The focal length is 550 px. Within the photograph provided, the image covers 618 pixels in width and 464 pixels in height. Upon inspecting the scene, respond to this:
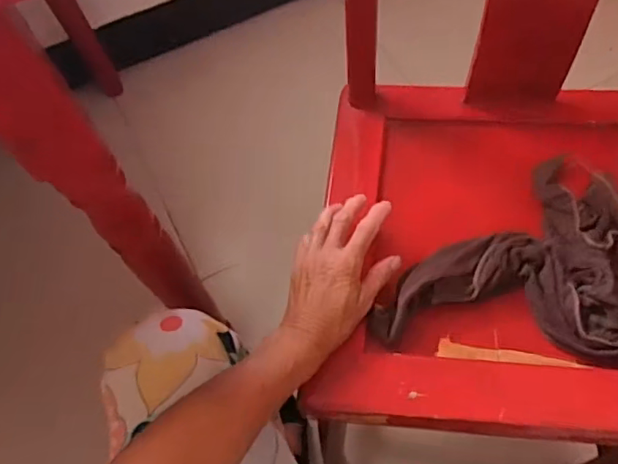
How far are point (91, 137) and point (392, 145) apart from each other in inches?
13.19

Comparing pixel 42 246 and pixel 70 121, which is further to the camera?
pixel 42 246

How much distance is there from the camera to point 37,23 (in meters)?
1.083

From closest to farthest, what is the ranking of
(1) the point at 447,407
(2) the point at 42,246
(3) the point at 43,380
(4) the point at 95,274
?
(1) the point at 447,407 < (3) the point at 43,380 < (2) the point at 42,246 < (4) the point at 95,274

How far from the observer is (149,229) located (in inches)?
23.36

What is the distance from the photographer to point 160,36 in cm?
131.3

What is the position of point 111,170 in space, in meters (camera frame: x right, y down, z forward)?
(-0.175, -0.055, 0.498)

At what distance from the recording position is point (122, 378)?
504mm

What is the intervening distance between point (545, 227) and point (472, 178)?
0.331 ft

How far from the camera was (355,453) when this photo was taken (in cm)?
87.4

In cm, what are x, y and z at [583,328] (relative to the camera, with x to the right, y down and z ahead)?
(25.6, 9.0, 50.2)

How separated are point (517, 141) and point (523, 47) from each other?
115 mm

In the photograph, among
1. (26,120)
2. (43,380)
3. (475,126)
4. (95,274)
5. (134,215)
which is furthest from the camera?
(95,274)

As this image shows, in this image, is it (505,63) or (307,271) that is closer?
(307,271)

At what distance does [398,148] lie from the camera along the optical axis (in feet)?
2.132

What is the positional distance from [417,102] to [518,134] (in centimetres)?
13.0

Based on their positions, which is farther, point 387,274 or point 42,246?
point 42,246

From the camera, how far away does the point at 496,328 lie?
526 millimetres

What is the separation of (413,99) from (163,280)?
14.75 inches

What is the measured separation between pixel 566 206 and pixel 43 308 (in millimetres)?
1556

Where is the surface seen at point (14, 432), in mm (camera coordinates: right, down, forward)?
(-625, 425, 1201)

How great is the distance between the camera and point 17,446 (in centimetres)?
119.9

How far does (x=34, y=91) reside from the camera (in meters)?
0.413
